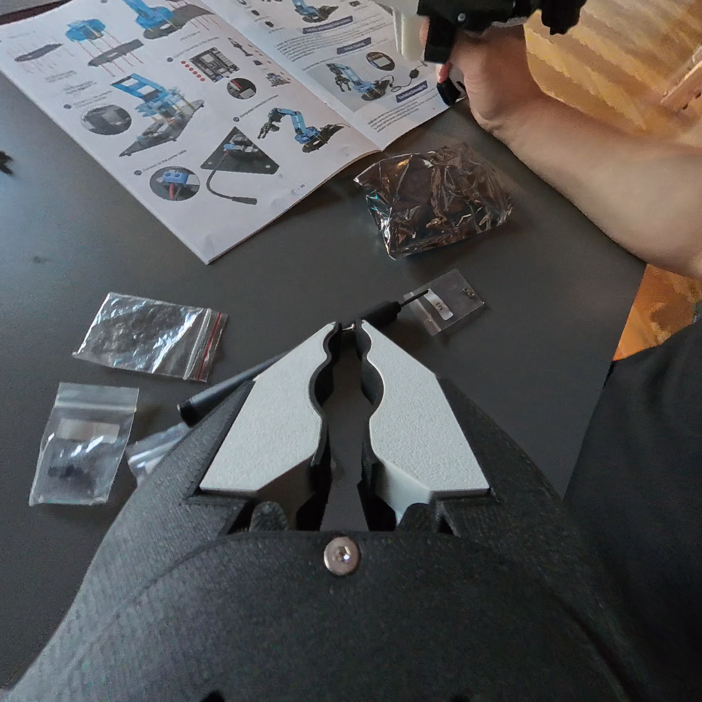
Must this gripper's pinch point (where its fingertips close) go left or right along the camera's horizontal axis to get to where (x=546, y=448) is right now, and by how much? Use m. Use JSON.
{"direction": "right", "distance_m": 0.144}

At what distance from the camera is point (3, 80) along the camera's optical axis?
0.756ft

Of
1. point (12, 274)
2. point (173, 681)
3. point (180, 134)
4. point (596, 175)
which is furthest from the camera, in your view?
point (596, 175)

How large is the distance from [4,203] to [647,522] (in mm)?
451

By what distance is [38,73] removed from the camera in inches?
9.41

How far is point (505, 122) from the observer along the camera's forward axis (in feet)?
1.019

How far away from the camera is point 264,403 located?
8.7 centimetres

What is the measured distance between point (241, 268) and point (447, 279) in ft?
0.550

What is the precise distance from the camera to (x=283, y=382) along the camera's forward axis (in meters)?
0.095

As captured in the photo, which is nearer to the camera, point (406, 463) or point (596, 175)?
point (406, 463)

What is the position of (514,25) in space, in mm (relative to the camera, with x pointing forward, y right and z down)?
(245, 136, -272)

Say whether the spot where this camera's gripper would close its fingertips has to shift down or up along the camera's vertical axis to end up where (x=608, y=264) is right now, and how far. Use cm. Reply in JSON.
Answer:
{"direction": "up", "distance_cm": 7.4}

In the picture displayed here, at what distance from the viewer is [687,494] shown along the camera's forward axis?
162mm

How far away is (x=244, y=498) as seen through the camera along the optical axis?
2.50 inches

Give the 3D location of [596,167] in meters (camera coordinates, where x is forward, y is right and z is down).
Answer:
(0.289, 0.242, -0.180)

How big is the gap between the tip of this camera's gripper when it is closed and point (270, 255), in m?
0.112

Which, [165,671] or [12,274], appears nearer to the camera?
[165,671]

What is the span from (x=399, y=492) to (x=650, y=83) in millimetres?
5060

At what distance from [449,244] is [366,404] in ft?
0.538

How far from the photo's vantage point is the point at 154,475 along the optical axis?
0.068 meters

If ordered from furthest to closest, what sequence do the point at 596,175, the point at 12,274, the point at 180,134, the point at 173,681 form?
the point at 596,175
the point at 180,134
the point at 12,274
the point at 173,681

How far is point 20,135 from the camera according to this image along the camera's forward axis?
0.714ft

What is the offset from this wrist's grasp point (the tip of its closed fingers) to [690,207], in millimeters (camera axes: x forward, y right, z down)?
(112, 305, -115)

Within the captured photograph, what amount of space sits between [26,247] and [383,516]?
0.935 feet

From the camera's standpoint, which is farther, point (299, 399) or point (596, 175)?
point (596, 175)

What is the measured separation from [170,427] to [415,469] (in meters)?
0.160

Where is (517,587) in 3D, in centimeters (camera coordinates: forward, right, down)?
(4.6, 2.6, 3.7)
